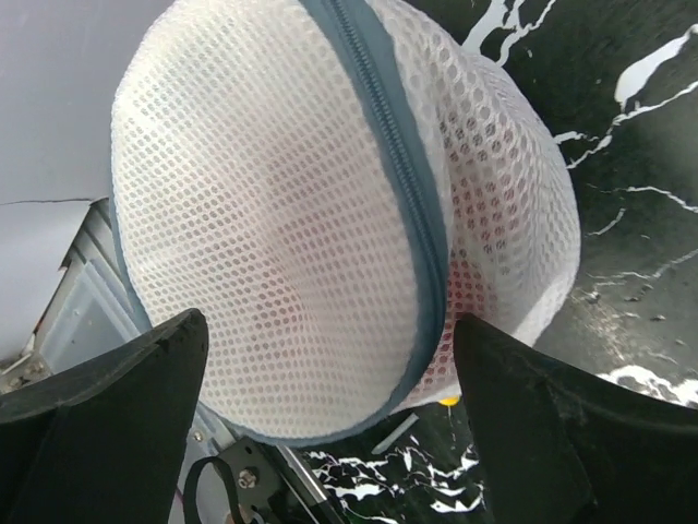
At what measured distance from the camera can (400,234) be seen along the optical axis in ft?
0.395

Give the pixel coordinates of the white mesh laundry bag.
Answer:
[319,218]

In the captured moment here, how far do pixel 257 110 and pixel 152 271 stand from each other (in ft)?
0.286

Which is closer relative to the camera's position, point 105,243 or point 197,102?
point 197,102

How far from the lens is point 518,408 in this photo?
101 mm

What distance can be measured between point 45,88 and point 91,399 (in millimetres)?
201

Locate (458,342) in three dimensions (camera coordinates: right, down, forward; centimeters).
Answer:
(3.3, 2.4, 14.1)

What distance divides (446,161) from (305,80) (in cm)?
4.2

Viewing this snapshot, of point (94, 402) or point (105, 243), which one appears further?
point (105, 243)

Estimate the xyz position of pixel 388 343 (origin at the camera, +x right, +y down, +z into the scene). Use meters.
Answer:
(0.011, 0.023, 0.134)

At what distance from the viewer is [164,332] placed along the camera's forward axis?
12.2 cm

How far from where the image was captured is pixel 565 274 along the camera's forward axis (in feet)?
0.524

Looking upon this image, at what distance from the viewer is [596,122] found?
0.179 m

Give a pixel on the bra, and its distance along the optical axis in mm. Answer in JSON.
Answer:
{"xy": [460, 295], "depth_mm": 135}

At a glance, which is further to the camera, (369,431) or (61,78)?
(369,431)

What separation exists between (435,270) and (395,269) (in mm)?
11

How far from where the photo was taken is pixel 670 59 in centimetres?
16.3

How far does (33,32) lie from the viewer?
0.191 metres

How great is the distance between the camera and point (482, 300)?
0.135m
